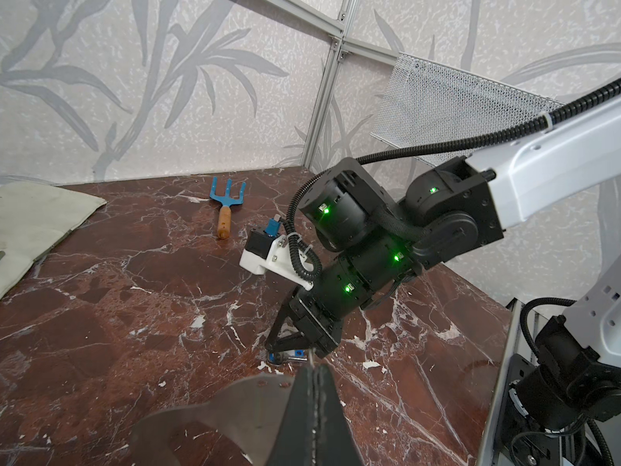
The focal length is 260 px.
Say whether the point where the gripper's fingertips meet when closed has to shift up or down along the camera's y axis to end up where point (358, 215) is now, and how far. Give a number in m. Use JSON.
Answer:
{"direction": "up", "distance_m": 0.066}

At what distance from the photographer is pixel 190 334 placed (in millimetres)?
332

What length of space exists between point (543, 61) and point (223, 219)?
70.7 centimetres

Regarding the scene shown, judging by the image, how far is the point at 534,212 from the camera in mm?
215

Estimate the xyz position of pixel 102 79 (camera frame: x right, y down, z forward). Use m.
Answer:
(-0.377, -0.261, 0.479)

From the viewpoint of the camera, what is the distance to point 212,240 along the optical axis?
480 mm

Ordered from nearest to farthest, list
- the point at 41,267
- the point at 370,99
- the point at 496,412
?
the point at 41,267 < the point at 496,412 < the point at 370,99

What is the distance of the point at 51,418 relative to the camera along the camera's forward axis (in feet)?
0.774

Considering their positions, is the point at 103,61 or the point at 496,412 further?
the point at 103,61

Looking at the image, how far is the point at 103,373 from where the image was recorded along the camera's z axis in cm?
27.3

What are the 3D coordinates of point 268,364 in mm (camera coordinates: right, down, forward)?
(-52, 154, 329)

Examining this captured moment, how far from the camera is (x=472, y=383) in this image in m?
0.399

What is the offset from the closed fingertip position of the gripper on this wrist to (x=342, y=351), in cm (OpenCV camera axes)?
(4.5, 10.9, 28.2)

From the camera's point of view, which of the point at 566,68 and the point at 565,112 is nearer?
the point at 565,112

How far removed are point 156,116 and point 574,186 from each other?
68.2 cm

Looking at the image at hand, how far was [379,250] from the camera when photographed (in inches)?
10.23

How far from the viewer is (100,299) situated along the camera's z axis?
332 millimetres

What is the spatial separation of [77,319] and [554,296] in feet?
2.872

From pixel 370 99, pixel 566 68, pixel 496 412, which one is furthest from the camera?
pixel 370 99

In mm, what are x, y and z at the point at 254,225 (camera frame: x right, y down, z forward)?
(-118, -16, 557)

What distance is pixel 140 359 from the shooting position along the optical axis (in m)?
0.293

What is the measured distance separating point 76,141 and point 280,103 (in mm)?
493

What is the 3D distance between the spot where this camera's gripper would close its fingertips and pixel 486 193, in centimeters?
19.9

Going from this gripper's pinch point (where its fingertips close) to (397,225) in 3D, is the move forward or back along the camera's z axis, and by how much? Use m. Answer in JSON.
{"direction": "forward", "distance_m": 0.143}

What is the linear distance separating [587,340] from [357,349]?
269mm

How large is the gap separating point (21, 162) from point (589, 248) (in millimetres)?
1090
